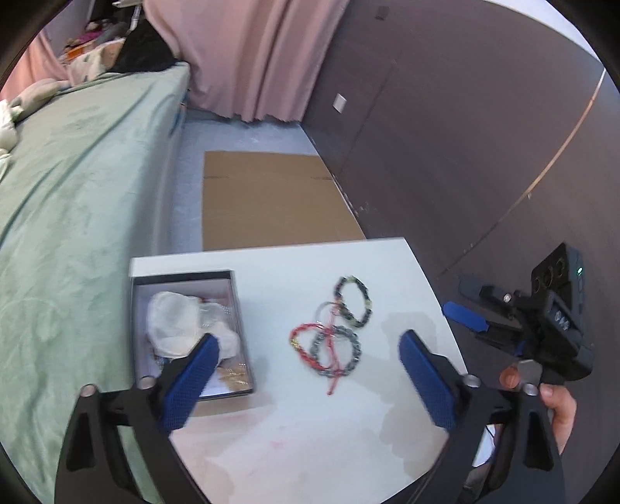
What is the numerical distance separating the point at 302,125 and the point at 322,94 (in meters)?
0.346

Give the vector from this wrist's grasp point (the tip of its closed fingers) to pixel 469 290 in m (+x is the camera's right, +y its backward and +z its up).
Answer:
(0.117, -0.015, 0.016)

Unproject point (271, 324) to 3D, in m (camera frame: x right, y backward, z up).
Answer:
(-0.044, -0.267, -0.068)

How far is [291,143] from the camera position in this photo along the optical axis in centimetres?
137.9

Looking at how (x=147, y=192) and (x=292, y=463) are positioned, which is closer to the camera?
(x=292, y=463)

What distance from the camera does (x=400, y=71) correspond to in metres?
0.680

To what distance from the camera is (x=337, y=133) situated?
1.164m

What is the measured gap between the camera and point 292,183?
3.724ft

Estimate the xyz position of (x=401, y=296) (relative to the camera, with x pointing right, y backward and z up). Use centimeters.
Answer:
(14.1, -34.8, -4.8)

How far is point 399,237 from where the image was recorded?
88.3 centimetres

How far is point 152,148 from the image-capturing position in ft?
1.318

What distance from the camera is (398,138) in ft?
2.610

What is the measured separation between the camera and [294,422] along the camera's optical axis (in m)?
0.211

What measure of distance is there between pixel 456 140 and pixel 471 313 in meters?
0.644

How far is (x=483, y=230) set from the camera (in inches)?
21.79

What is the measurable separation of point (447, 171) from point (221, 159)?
3.443ft

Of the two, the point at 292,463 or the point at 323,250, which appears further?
the point at 323,250

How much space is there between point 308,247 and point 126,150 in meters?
0.451

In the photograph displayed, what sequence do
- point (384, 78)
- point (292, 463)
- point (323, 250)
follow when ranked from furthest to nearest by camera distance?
point (384, 78), point (323, 250), point (292, 463)

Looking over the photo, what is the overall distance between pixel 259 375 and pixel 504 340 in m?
0.269

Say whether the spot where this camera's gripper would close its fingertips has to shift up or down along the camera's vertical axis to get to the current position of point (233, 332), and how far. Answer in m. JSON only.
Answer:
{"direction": "down", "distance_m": 0.023}

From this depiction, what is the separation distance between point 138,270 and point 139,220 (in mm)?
137

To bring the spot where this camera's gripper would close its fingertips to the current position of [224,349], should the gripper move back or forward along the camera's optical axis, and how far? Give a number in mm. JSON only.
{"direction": "forward", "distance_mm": 54}

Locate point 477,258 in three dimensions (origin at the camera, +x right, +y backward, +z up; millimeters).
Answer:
(500, -585, 20)

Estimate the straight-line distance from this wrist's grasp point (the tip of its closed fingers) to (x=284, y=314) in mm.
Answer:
153

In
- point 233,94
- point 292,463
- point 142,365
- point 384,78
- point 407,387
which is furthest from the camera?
point 233,94

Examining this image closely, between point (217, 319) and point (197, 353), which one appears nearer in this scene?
point (197, 353)
